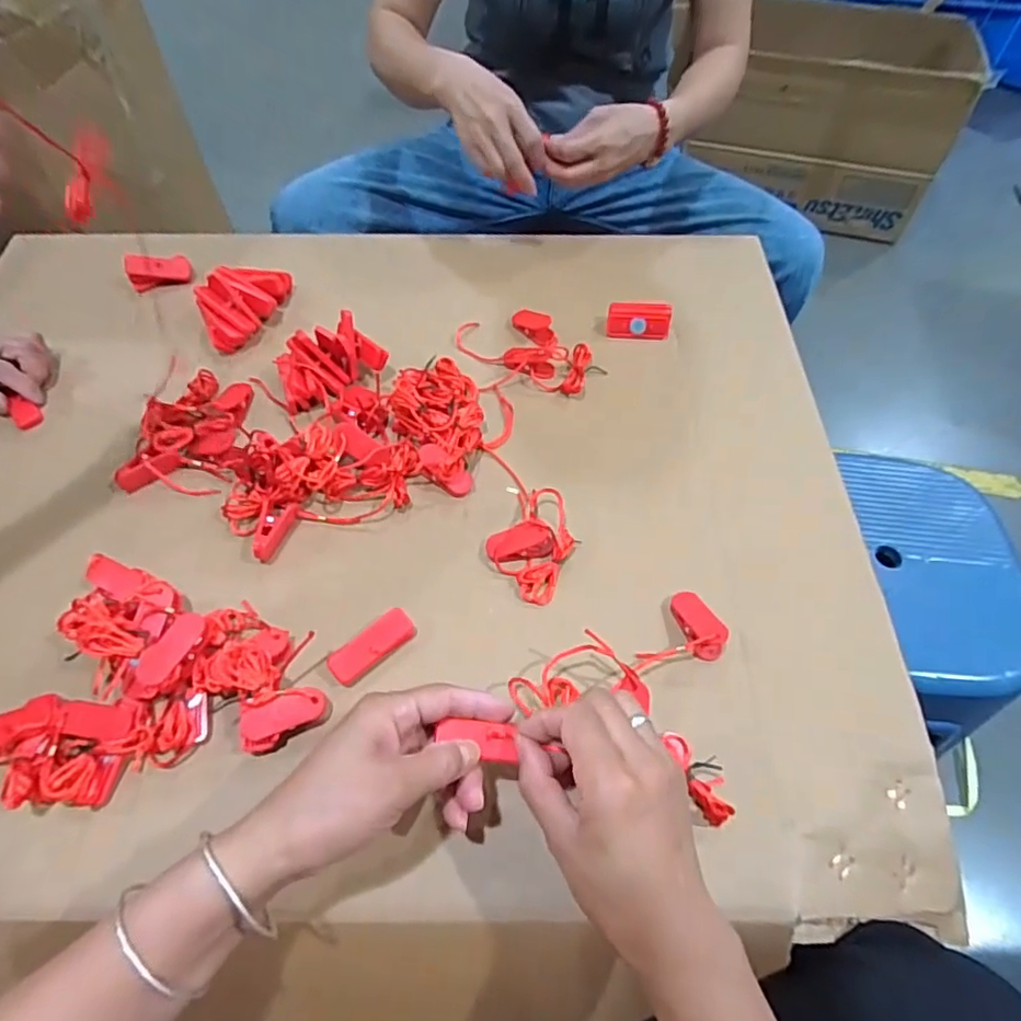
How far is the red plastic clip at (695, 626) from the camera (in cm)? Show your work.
Edge pixels: (675, 593), (718, 657)
True size: about 5.3 cm
Size in pixels = sqrt((718 - 675)^2 + (657 - 593)^2) = 77 px
Focal length: about 610 px
Distance = focal length * true size / size in pixels = 610 * 5.3 / 77 = 42.0 cm
